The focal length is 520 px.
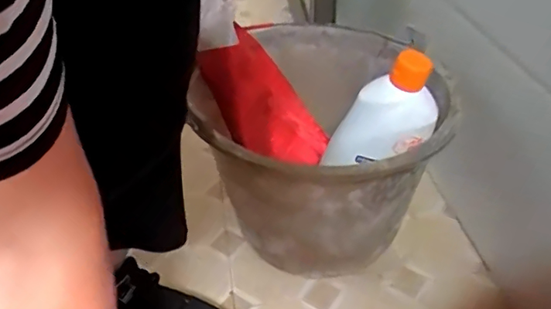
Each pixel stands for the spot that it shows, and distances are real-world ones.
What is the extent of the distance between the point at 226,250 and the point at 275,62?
23.8 centimetres

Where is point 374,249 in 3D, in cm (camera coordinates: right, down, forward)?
(11.1, 10.5, 57.4)

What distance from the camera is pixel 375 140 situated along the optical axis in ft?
1.532

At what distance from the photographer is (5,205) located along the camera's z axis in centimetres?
25.7

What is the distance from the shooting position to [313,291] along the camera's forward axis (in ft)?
1.917

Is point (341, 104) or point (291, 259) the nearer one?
point (291, 259)

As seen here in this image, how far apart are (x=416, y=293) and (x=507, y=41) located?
289 mm

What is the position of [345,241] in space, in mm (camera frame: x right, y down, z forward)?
(72, 90, 534)

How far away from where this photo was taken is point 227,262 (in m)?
0.610

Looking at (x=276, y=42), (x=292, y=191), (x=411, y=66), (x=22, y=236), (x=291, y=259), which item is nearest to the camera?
(x=22, y=236)

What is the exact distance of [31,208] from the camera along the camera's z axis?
26.1cm

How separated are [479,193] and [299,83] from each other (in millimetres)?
258

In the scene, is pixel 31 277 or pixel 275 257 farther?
pixel 275 257

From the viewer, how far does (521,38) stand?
50.3 centimetres

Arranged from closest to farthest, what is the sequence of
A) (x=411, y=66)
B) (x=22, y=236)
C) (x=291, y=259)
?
(x=22, y=236) → (x=411, y=66) → (x=291, y=259)

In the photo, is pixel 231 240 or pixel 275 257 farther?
pixel 231 240

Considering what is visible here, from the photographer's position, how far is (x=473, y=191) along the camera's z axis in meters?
0.599

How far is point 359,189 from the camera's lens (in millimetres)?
467

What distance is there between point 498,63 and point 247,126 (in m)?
0.302

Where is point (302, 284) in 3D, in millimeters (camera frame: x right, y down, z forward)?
(32, 150, 593)

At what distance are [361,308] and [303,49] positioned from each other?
12.11 inches

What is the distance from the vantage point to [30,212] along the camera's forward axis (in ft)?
0.859

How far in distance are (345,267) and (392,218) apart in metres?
0.080
